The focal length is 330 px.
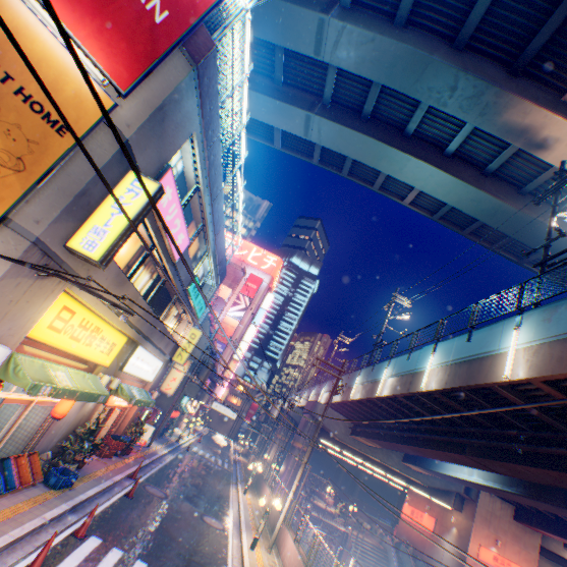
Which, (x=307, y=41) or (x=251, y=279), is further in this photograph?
(x=251, y=279)

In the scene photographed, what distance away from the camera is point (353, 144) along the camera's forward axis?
73.2 ft

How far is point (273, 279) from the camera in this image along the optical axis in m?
61.4

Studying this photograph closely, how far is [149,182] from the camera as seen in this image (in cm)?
821

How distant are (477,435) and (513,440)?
2.04 metres

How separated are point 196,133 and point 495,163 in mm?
18762

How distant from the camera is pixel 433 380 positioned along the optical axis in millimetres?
14603

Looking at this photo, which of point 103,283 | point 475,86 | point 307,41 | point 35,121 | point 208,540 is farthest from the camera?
point 307,41

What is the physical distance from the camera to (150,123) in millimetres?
8178

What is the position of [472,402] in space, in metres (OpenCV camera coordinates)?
(8.16, 5.16, 13.90)

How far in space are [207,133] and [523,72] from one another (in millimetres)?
16287

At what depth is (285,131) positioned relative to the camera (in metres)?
26.3

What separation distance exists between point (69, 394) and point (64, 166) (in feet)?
20.2

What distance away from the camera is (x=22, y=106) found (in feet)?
20.1

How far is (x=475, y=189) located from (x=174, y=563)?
2431 cm

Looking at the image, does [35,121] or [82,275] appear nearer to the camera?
[35,121]

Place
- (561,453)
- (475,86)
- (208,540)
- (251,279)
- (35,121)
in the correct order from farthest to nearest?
1. (251,279)
2. (475,86)
3. (208,540)
4. (561,453)
5. (35,121)

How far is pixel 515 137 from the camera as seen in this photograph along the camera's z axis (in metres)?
17.6

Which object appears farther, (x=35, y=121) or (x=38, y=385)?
(x=38, y=385)

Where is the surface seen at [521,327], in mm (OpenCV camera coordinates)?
(8014, 1499, 10981)

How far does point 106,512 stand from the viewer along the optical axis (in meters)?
11.0

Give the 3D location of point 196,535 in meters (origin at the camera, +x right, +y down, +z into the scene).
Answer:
(-3.57, 10.42, 12.94)

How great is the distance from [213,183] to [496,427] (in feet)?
53.3
